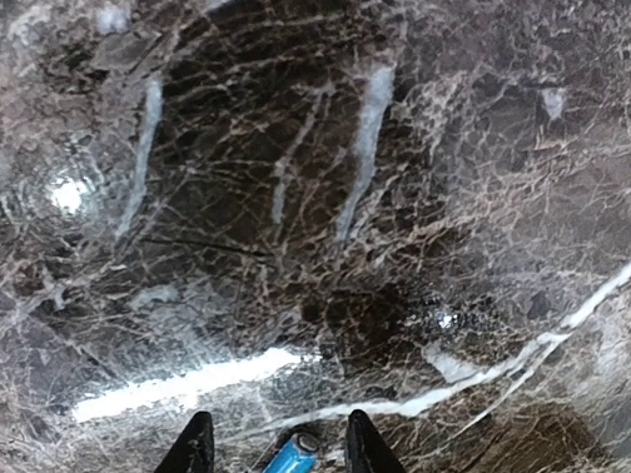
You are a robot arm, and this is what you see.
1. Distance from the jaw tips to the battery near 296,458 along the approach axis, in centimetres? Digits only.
0.7
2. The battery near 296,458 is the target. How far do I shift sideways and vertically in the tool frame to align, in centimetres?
right: 0.5, down: 2.5
